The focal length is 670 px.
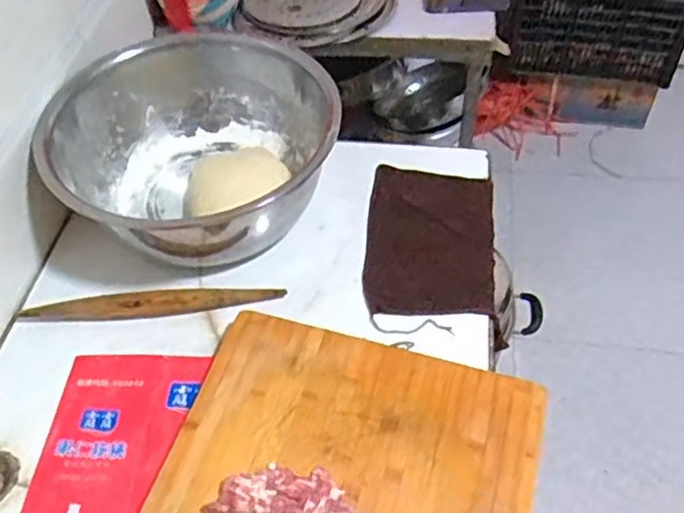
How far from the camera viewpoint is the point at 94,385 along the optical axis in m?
0.785

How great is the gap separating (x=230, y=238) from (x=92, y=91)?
315mm

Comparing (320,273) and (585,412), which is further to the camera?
(585,412)

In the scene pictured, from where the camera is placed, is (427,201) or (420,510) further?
(427,201)

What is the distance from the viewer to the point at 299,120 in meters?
1.051

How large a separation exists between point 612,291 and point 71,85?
4.521 feet

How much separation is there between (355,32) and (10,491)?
0.918 m

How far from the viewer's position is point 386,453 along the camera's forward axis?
27.69 inches

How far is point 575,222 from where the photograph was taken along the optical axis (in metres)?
1.900

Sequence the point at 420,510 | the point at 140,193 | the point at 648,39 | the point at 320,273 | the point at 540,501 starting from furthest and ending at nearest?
the point at 648,39
the point at 540,501
the point at 140,193
the point at 320,273
the point at 420,510

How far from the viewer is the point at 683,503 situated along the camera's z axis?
141.3 cm

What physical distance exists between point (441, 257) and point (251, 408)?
0.341 meters

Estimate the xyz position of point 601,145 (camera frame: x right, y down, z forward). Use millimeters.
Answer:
(815, -349, 2143)

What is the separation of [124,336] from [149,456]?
0.569 feet

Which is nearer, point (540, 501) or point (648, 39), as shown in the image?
point (540, 501)

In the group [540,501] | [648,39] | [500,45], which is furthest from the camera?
[648,39]

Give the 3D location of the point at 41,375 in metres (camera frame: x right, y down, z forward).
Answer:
(-0.363, 0.143, 0.800)

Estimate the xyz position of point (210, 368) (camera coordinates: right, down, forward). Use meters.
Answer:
(-0.151, 0.129, 0.766)

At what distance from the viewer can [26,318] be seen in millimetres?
840

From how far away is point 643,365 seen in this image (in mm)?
1586

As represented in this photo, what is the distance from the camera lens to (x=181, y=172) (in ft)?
3.422

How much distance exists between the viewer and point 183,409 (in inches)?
30.00

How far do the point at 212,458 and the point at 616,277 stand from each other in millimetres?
1376
